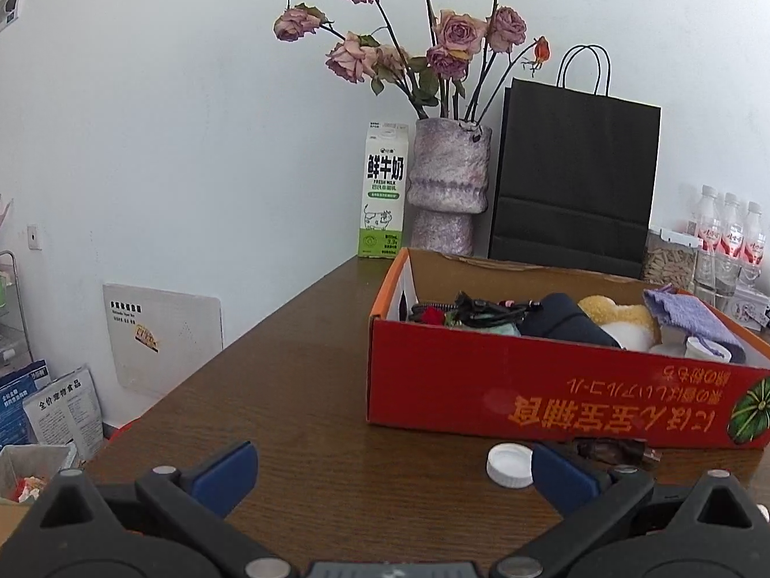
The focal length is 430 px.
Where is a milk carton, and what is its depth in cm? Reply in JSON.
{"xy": [387, 140], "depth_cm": 65.4}
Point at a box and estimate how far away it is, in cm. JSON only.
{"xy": [429, 377], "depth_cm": 24.5}
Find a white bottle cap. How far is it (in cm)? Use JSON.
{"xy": [509, 460], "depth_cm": 22.7}
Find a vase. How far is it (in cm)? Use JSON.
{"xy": [448, 176], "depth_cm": 62.7}
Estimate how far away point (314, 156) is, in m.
0.776
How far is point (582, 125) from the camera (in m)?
0.573
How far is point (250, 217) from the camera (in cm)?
84.7
